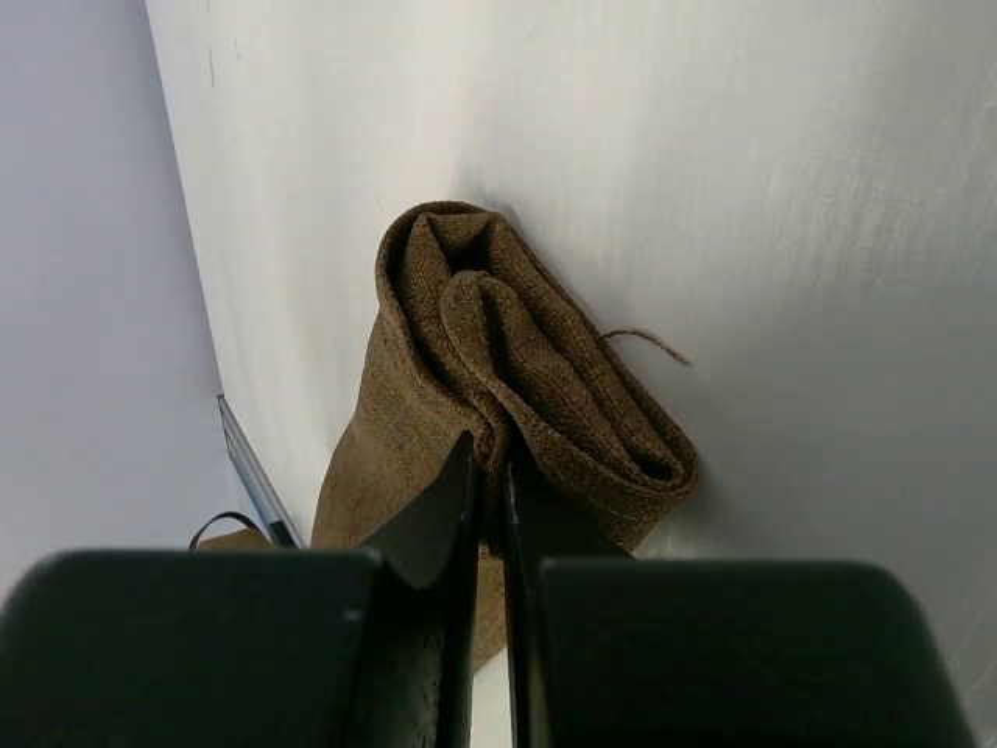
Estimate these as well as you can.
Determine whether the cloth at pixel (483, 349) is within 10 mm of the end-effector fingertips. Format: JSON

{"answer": false}

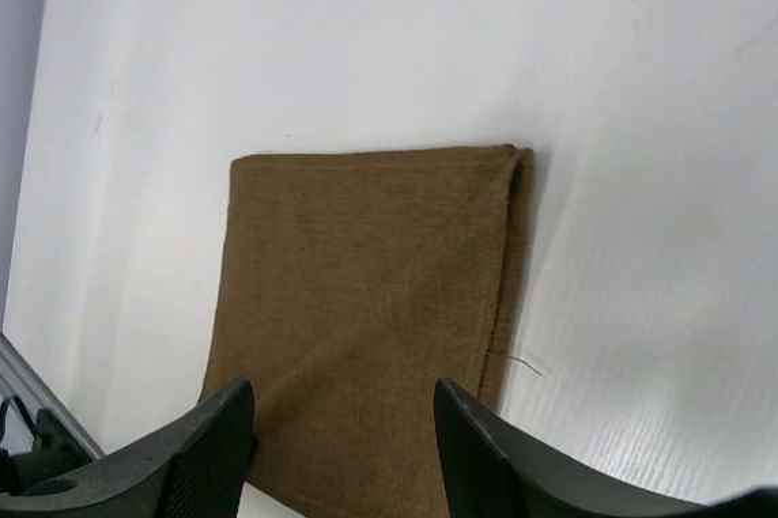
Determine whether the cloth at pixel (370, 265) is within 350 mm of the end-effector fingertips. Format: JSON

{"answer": true}

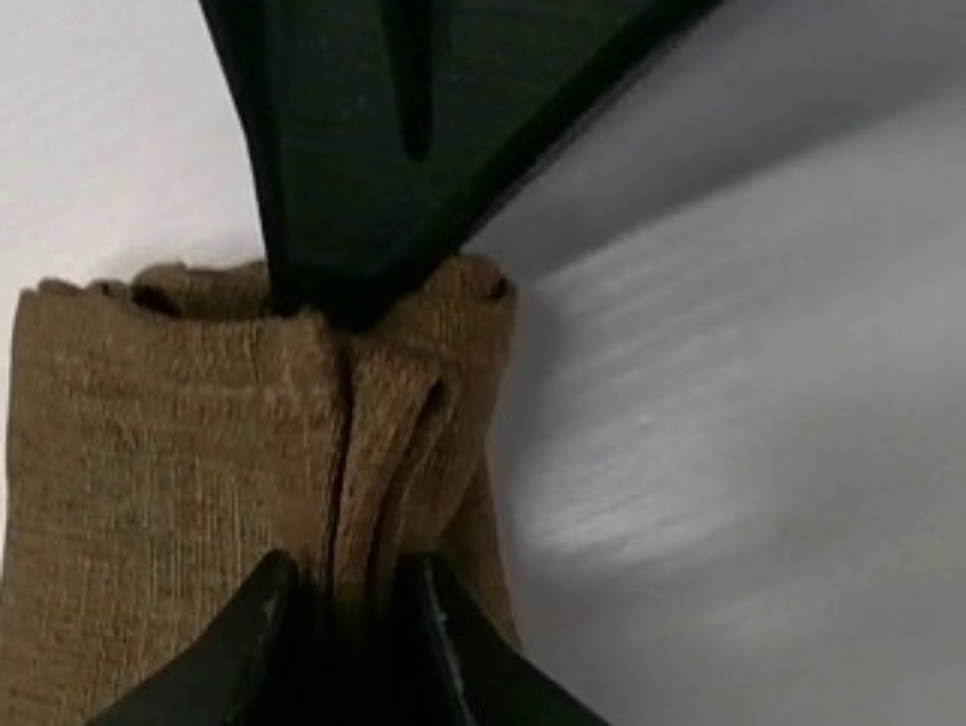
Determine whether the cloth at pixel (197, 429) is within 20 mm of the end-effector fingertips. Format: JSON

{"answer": false}

